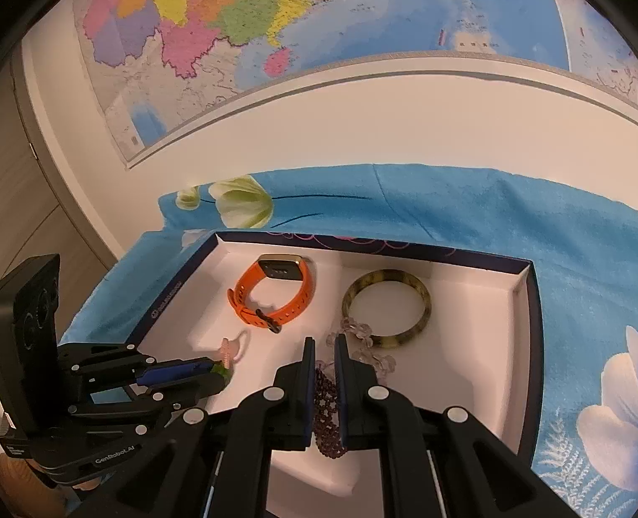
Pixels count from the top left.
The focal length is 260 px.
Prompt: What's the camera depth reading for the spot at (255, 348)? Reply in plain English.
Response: The camera sees the spot at (255, 348) at a depth of 17.6 centimetres.

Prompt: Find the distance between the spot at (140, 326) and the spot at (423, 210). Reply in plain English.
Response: The Euclidean distance from the spot at (140, 326) to the spot at (423, 210) measures 29.0 centimetres.

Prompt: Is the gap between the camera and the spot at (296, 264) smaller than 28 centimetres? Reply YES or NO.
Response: YES.

